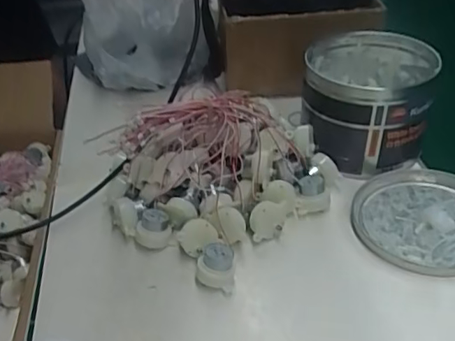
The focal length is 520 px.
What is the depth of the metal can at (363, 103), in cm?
54.9
